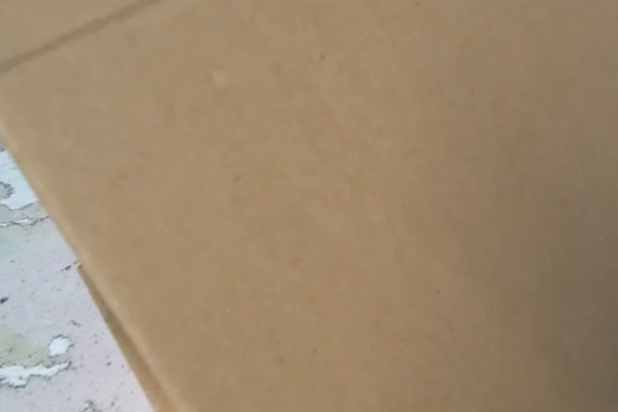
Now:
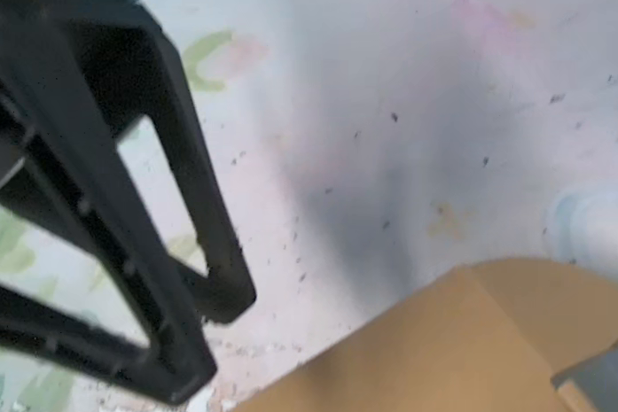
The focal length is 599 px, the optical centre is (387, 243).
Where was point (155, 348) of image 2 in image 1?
moved
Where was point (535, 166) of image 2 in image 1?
out of view
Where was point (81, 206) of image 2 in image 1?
moved
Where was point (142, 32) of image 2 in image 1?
moved
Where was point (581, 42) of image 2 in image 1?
out of view
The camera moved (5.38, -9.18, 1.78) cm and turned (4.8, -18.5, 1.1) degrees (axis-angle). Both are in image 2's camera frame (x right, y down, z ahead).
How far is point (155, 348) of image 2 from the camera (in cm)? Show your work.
In image 1: it moved, so can't triangulate
Depth ~ 13.1 cm
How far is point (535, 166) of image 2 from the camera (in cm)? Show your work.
In image 1: out of view, so can't triangulate
Depth ~ 27.5 cm
